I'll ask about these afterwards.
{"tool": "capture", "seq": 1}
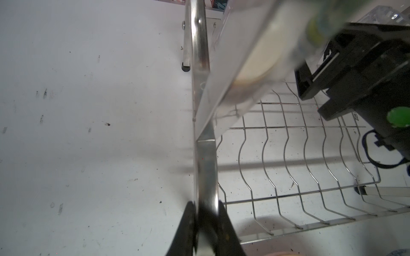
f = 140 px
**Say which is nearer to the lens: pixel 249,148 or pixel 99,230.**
pixel 99,230

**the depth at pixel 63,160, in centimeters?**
19.2

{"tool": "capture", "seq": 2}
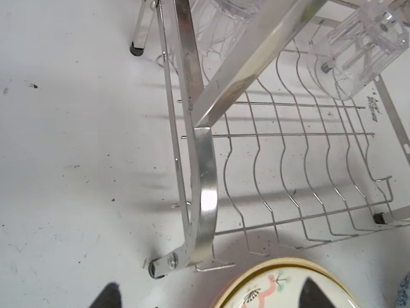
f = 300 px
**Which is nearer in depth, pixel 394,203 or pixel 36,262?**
pixel 36,262

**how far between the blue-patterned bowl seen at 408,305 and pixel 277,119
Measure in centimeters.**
23.8

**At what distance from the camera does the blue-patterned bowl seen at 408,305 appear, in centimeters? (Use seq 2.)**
33.4

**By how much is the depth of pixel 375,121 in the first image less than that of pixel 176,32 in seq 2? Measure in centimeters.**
6.8

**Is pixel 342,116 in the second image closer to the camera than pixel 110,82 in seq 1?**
No

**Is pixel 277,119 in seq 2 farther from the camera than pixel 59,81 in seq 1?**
Yes

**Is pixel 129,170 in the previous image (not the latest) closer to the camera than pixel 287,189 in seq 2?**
Yes

